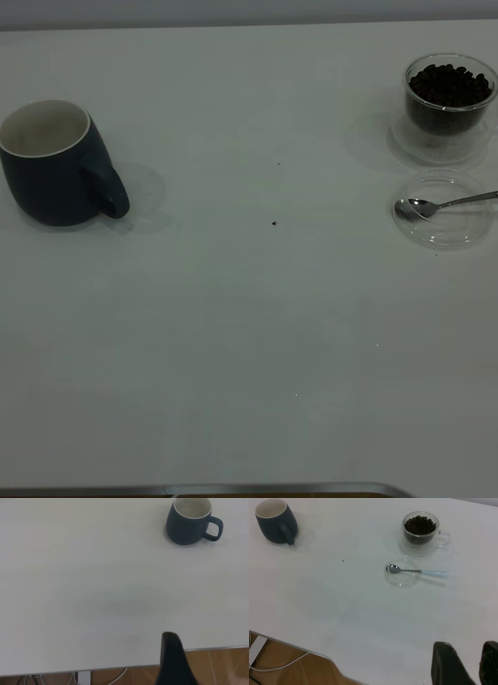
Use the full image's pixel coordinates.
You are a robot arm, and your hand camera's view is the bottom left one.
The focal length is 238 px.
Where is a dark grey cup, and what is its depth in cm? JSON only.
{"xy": [189, 521], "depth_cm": 44.1}
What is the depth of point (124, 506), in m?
0.560
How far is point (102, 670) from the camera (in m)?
0.413
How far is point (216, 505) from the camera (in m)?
0.564
